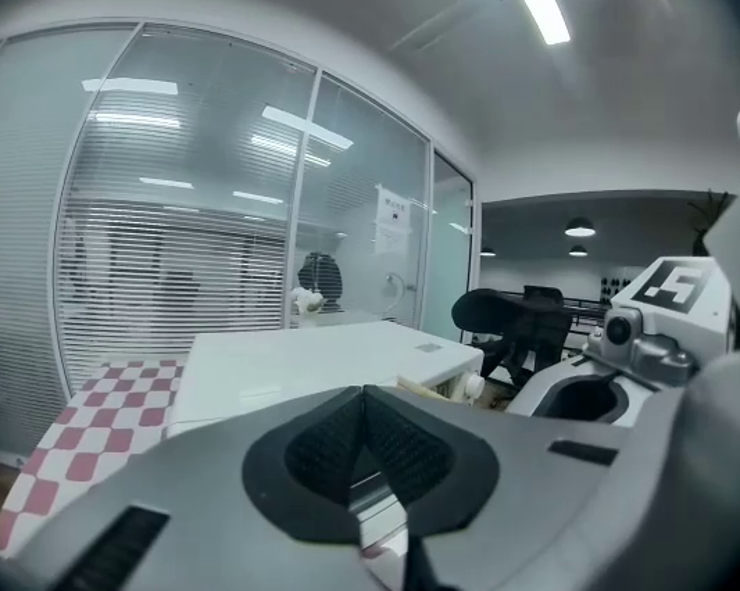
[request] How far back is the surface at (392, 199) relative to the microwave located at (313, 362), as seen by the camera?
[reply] 1046 mm.
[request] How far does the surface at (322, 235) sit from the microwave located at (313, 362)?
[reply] 888 mm.
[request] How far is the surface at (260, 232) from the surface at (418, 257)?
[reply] 1121 mm.
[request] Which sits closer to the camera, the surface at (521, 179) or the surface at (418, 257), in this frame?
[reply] The surface at (418, 257).
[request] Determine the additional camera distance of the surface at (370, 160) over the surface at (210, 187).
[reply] 478 mm.
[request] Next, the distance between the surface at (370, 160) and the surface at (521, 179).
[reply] 1856 mm.
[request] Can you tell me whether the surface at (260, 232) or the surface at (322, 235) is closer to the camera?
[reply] The surface at (260, 232).
